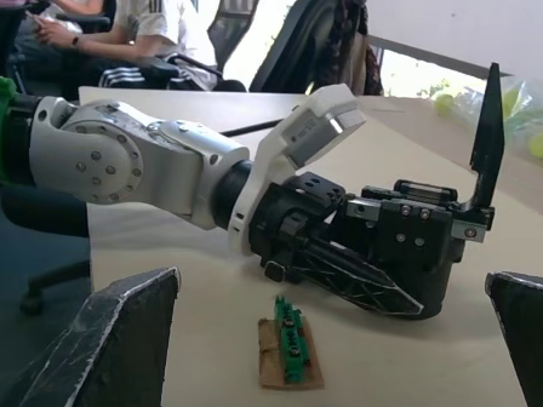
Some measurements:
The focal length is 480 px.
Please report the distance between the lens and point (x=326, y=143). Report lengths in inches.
10.3 in
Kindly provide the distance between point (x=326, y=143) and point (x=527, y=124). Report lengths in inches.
17.3 in
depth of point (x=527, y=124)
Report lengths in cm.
58.0 cm
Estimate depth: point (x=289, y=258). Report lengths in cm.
27.4 cm
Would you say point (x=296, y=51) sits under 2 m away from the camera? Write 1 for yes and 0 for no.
1
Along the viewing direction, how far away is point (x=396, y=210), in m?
0.245 m
